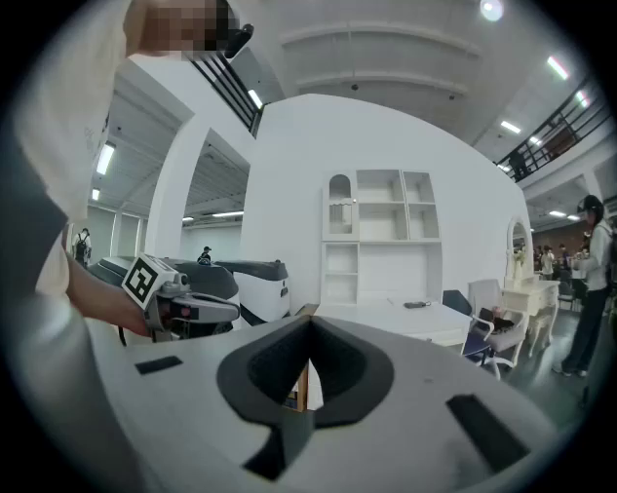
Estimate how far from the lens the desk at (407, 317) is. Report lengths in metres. Around 0.81 metres.
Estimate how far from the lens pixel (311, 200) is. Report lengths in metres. Around 1.51 metres.
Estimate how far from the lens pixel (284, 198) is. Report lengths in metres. Around 1.60 metres.
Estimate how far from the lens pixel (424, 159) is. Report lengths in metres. Around 1.22 metres.
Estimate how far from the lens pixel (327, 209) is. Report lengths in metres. Around 1.19 metres.
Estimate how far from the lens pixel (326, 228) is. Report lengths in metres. Around 1.18 metres.
